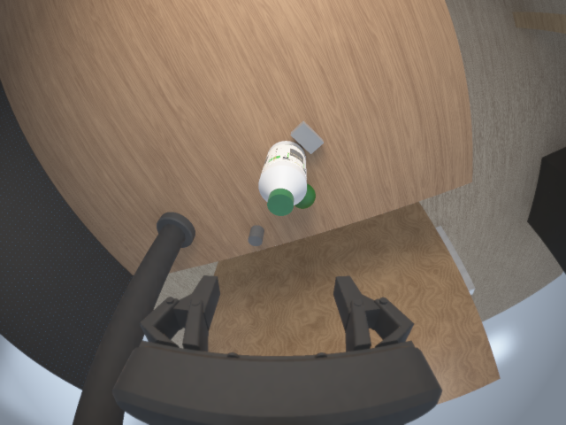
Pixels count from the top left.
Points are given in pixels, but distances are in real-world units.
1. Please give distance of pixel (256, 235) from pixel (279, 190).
around 0.19 m
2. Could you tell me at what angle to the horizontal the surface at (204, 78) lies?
around 0°
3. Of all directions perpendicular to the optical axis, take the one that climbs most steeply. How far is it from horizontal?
around 37°
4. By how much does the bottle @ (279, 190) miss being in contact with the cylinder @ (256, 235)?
around 0.12 m
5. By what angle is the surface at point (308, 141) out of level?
around 0°
